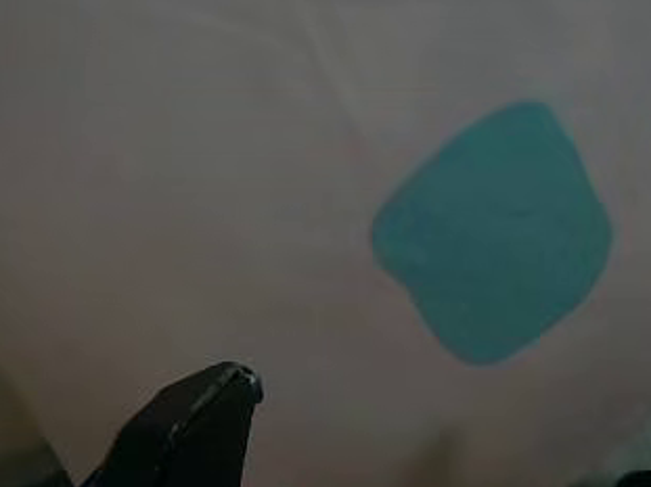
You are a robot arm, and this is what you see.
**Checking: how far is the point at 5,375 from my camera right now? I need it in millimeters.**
199

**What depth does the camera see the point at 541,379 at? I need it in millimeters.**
181

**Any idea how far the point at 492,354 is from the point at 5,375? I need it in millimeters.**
108

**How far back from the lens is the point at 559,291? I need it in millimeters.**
177

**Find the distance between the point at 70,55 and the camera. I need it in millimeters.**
171

